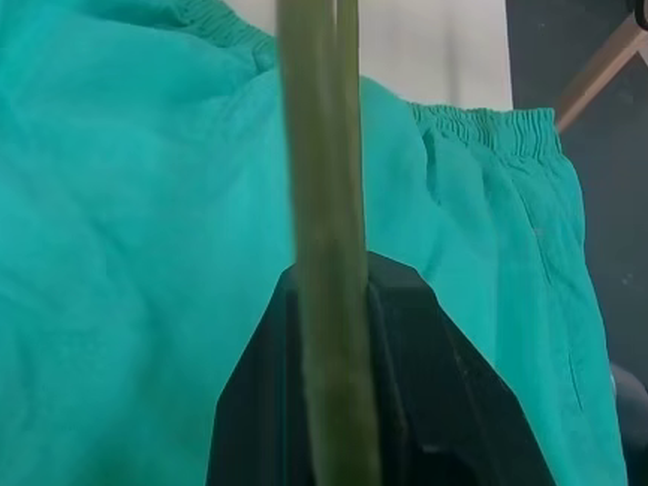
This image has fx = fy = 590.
From the viewpoint, the point at (x=430, y=145) is farther than the point at (x=26, y=269) by approximately 10.0 cm.
The distance of the point at (x=437, y=74) from the point at (x=9, y=148) is about 23.7 cm.
In terms of distance to the camera, between the point at (x=437, y=74) and the point at (x=9, y=148) the larger belongs to the point at (x=437, y=74).
The distance of the point at (x=430, y=145) from the point at (x=376, y=379) is about 18.9 cm.
Relative to the camera, the point at (x=234, y=283) sits at a depth of 15.9 cm.
Checking the point at (x=59, y=181) against the point at (x=376, y=379), the farther from the camera turns out to be the point at (x=59, y=181).
